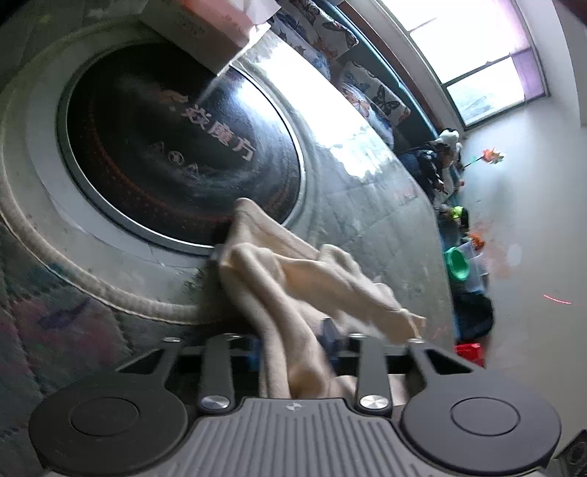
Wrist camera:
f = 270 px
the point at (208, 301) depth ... 15.7 centimeters.
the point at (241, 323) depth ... 16.6 centimeters.
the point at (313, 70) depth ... 42.5 centimeters.
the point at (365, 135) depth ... 48.2 centimeters.
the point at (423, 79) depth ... 200.3 centimeters.
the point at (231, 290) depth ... 15.2 centimeters.
